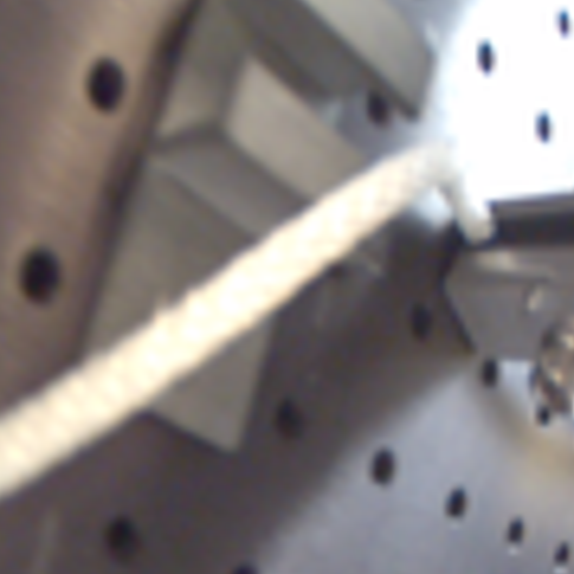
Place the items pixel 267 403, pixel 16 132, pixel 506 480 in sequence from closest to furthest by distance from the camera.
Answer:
1. pixel 16 132
2. pixel 267 403
3. pixel 506 480

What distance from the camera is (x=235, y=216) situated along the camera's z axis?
0.111 metres

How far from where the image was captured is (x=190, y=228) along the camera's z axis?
109 mm

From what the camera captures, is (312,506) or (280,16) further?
(312,506)

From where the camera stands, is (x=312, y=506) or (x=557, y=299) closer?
(x=557, y=299)

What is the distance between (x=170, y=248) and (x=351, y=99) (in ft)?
0.145

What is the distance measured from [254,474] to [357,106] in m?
0.056

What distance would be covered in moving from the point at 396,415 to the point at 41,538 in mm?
73

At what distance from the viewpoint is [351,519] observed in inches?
5.22

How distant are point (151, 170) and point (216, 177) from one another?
0.013 metres

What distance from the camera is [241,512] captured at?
0.119 meters

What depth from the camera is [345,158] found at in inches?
3.72

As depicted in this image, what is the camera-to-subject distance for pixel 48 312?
3.94 inches

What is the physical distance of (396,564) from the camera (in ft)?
0.459

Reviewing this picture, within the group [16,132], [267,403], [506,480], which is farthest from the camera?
[506,480]

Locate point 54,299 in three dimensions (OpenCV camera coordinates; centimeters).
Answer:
(-3.6, 0.2, 10.1)

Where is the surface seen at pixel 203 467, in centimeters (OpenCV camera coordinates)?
(-1.5, 2.3, 11.5)

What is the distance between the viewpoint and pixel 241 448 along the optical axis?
0.119 meters

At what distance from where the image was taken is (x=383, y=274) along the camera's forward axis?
134 millimetres

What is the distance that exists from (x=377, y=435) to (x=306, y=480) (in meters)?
0.018

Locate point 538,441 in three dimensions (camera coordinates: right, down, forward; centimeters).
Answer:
(6.5, 3.0, 16.5)

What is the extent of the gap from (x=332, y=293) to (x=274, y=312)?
1.4 centimetres

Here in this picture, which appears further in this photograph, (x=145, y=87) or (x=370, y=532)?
(x=370, y=532)
